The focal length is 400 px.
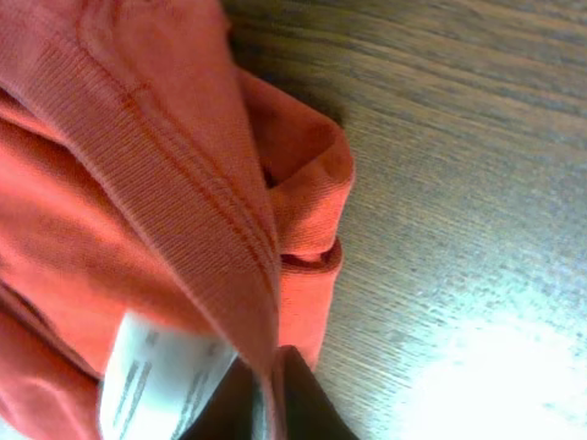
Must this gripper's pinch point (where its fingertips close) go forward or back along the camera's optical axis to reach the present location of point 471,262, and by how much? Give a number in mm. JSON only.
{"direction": "forward", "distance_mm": 44}

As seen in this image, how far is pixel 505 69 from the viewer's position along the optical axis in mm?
115

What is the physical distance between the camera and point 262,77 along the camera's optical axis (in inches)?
5.38

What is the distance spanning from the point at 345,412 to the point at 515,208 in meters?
0.096

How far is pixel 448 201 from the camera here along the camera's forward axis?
0.437 ft

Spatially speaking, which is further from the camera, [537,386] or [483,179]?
[537,386]

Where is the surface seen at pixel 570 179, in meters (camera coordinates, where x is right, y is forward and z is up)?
(0.081, 0.120, 0.012)

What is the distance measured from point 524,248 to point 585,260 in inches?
0.67

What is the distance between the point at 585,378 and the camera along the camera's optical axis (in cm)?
14.1

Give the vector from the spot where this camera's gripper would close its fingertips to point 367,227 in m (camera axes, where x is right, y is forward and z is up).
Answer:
(0.033, 0.051, 0.032)

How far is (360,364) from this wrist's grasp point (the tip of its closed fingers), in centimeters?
8.5

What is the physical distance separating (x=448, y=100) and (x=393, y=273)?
62 mm

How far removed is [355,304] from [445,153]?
2.63 inches

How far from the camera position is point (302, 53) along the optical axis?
130mm

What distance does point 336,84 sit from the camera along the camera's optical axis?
130 millimetres

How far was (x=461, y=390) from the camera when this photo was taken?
0.518 ft

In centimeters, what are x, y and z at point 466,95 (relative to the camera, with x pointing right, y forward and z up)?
(5.1, 12.1, 3.7)

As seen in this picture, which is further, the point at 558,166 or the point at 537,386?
the point at 537,386

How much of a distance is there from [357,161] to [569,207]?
0.211 feet

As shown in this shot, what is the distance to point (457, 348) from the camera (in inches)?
5.98

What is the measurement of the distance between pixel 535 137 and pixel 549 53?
23 millimetres

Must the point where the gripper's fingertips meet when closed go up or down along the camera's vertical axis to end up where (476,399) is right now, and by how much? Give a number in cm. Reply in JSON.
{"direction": "down", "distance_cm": 3.5}

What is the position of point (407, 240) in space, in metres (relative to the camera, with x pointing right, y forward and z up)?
(0.040, 0.143, -0.007)

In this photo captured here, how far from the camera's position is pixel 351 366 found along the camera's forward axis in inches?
6.70
